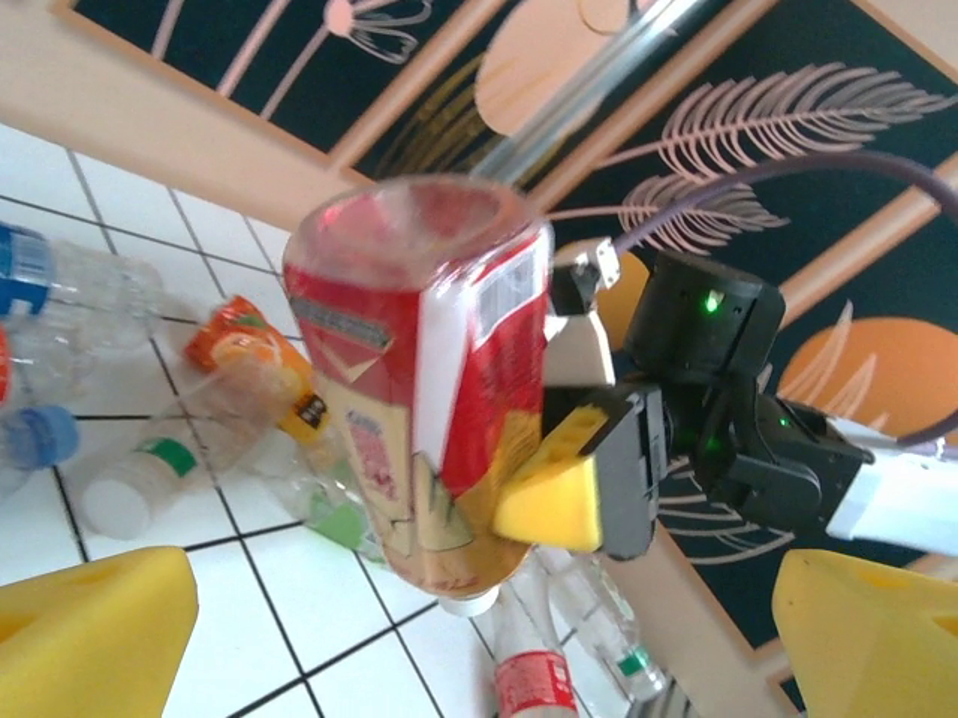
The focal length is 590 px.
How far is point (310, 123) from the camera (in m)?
0.678
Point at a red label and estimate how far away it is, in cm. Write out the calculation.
Location: (530, 679)
Edges: (496, 684), (569, 683)
Size in pixels = √((569 − 496)² + (684 − 683)²) = 73 px
Real size ≈ 5.9 cm
Distance from the camera = focal length × real size / size in pixels = 590 × 5.9 / 73 = 47.7 cm
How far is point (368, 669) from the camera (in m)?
0.409
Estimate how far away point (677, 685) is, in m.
0.775
